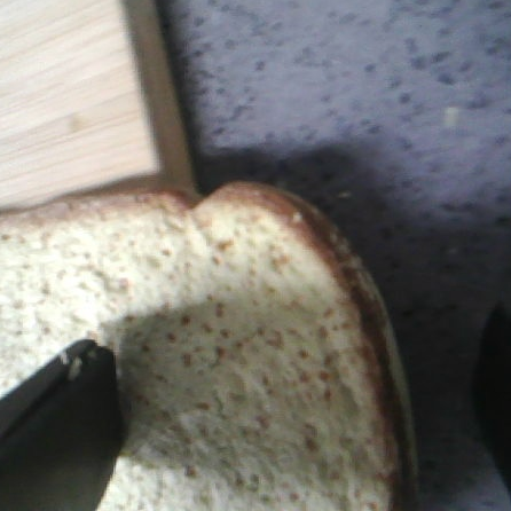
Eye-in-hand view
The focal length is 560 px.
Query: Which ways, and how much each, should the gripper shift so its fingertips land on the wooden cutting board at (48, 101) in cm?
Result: Head 6.8 cm to the left, 4.7 cm up and 6.3 cm forward.
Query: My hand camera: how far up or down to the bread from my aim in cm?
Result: 1.4 cm up relative to the gripper axis.
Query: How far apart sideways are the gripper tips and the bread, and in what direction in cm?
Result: Maybe 1.1 cm to the left.
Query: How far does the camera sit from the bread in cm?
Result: The bread sits about 11.2 cm away.
